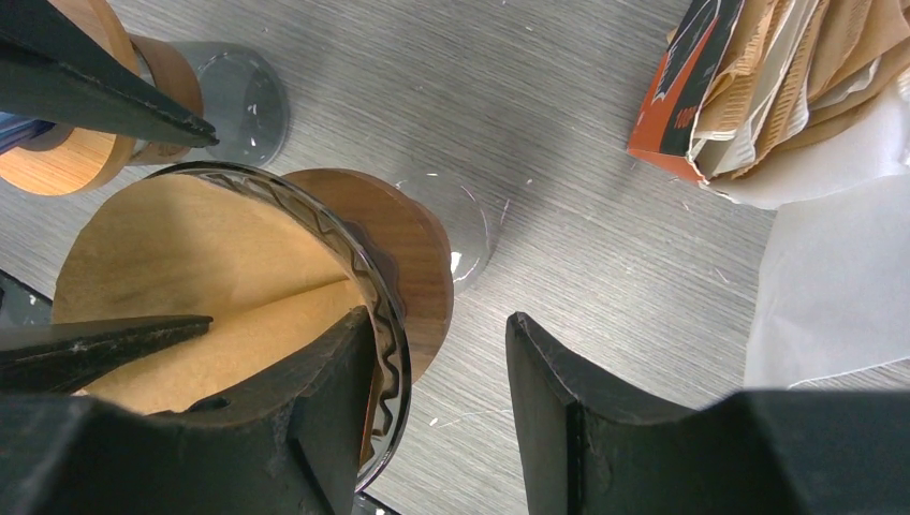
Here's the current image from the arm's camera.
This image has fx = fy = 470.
Is the brown paper coffee filter at 838,45 left or right of the robot hand? Right
How far should I advance the hand so its fingertips are level with the brown paper coffee filter at 838,45? 0.047 m
